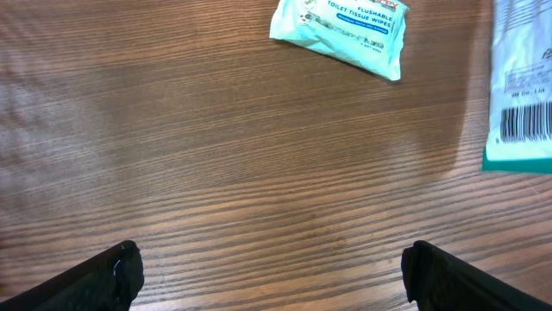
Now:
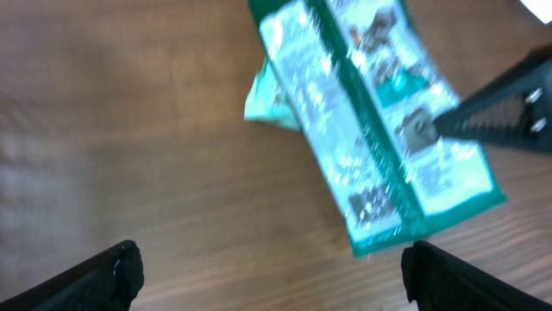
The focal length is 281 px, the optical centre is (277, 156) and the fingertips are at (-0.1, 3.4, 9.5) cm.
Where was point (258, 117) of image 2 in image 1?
[286, 35]
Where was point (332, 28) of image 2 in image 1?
out of view
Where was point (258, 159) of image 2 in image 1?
[284, 84]
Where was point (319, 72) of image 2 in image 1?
out of view
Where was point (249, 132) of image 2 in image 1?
[275, 53]
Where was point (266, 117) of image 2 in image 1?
[295, 35]
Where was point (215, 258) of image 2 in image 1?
[235, 188]
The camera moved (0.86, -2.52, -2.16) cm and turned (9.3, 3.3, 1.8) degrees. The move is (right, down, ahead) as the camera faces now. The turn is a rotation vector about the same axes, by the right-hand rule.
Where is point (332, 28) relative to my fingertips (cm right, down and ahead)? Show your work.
Match in image 1: out of view, so can't triangulate
Depth ≈ 24.4 cm
Right of the camera = (x − centre x) × depth / focal length = (332 − 277) × 24.4 / 281 = 4.8 cm
Down from the camera = (y − centre y) × depth / focal length = (28 − 156) × 24.4 / 281 = -11.1 cm
Offset = (right, down, depth) − fingertips = (4.8, -11.1, 24.4) − (-0.1, 3.4, 9.5) = (4.9, -14.5, 14.9) cm
Between the fingers? no
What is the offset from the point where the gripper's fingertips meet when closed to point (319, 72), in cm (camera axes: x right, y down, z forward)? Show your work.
Match in image 1: out of view, so can't triangulate
Depth ≈ 25.3 cm
Right of the camera = (x − centre x) × depth / focal length = (319 − 277) × 25.3 / 281 = 3.8 cm
Down from the camera = (y − centre y) × depth / focal length = (72 − 156) × 25.3 / 281 = -7.6 cm
Offset = (right, down, depth) − fingertips = (3.8, -7.6, 25.3) − (-0.1, 3.4, 9.5) = (3.9, -11.0, 15.8) cm
Between the fingers? no
